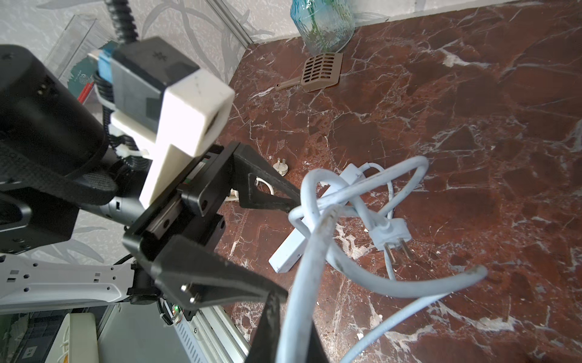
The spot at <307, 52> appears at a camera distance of 57.9 cm.
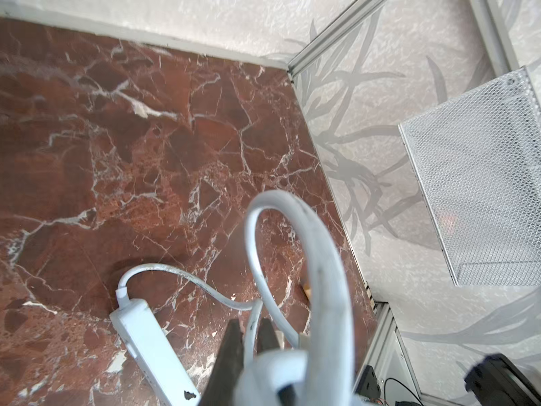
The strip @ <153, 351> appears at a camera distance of 22.4 cm.
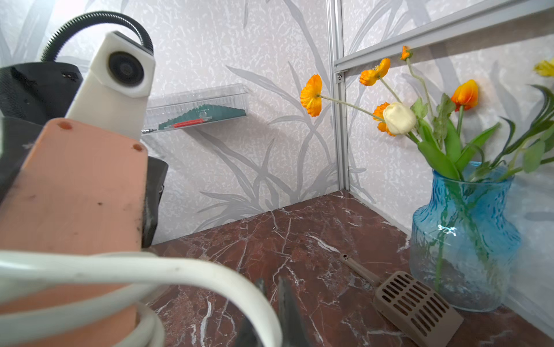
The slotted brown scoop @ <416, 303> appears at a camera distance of 30.3 cm.
